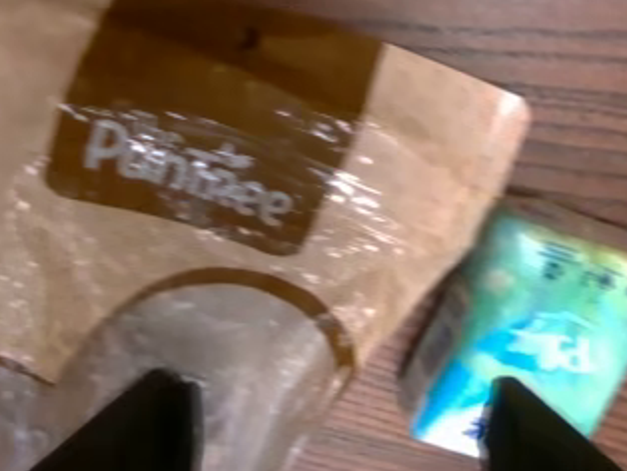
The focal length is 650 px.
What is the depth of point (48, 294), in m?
0.167
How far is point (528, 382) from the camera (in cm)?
18.2
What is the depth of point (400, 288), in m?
0.185
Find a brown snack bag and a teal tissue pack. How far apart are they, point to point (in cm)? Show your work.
Brown snack bag: at (228, 168), depth ≈ 16.7 cm
Teal tissue pack: at (554, 296), depth ≈ 17.2 cm
Difference across the image ≈ 9.2 cm
Depth difference = 17.2 - 16.7 = 0.5 cm
Total distance = sqrt(difference across the image^2 + depth difference^2) = sqrt(9.2^2 + 0.5^2) = 9.2 cm
